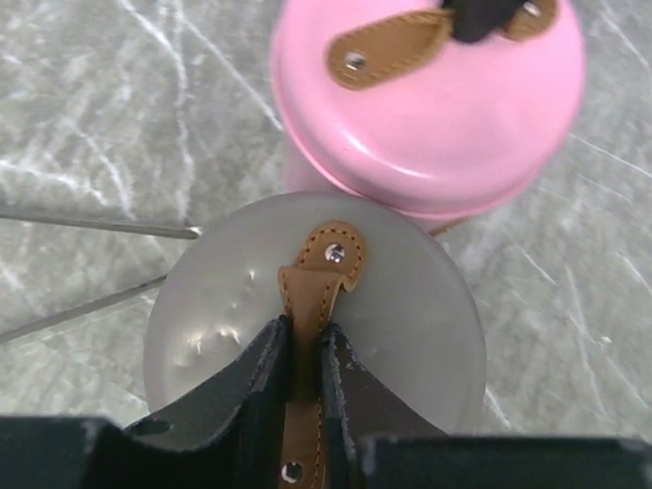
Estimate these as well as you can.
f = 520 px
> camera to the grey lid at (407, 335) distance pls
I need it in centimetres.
15.1
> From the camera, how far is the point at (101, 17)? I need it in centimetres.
33.5
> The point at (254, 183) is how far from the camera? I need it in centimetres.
32.4
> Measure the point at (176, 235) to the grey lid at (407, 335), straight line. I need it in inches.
8.0
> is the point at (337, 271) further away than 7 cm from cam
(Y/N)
Y
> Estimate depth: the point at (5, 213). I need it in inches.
12.2
